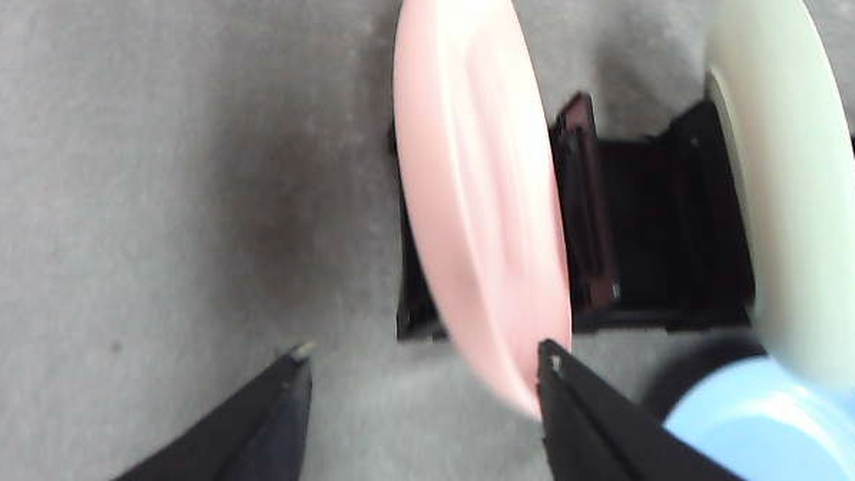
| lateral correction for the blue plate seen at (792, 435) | right |
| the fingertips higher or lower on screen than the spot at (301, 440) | higher |
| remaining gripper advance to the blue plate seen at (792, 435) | 20.0 centimeters |
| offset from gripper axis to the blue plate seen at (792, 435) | 20.9 centimeters right, 18.3 centimeters down |
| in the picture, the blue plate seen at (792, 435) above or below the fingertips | below |
